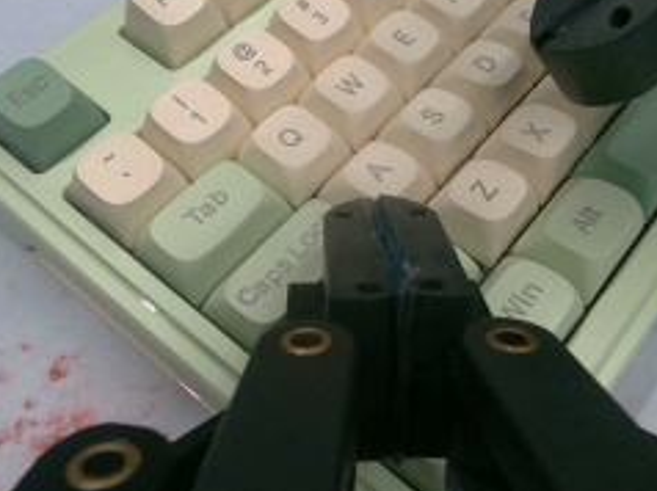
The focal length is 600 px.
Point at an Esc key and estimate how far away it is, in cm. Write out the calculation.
Position in the image: (31, 95)
Edges: (6, 150), (68, 80)
Span in the image = √((68 − 6)² + (150 − 80)²) = 94 px
Real span ≈ 1.9 cm
Distance = focal length × real span / span in the image = 600 × 1.9 / 94 = 12.1 cm
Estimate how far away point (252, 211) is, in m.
0.11
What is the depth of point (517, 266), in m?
0.11
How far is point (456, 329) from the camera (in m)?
0.08
